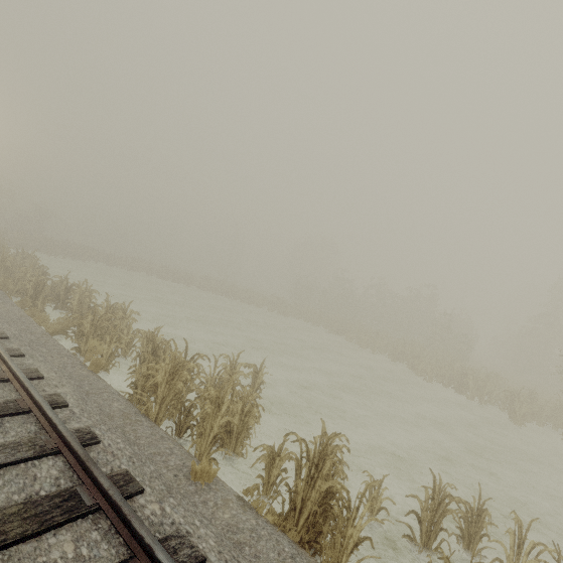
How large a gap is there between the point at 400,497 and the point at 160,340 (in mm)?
7608

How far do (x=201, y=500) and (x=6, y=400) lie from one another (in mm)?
3580

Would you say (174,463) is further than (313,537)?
Yes

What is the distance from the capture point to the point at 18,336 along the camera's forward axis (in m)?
8.16

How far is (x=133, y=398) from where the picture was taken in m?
7.89

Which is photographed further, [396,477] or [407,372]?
[407,372]

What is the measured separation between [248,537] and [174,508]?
99cm

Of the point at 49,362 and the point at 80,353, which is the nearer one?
the point at 49,362

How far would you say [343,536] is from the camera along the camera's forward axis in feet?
15.5

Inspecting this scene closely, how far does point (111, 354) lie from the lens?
9.10m

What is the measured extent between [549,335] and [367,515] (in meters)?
33.0

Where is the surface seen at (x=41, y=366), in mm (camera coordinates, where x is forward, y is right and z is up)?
(6898, -5103, -1803)

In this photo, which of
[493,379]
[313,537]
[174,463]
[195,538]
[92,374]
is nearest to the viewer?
[195,538]

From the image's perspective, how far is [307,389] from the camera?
1406cm

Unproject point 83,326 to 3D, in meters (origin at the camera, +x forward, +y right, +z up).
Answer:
(10.66, -6.56, -1.50)

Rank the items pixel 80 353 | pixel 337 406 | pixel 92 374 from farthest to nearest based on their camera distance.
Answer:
pixel 337 406
pixel 80 353
pixel 92 374

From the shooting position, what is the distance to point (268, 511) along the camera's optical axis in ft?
17.0

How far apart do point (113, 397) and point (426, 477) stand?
833 cm

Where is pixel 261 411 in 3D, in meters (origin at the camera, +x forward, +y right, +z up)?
(10.55, -0.65, -4.17)

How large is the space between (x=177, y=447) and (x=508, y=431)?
15.9 meters

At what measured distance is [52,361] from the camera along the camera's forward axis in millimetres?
7626
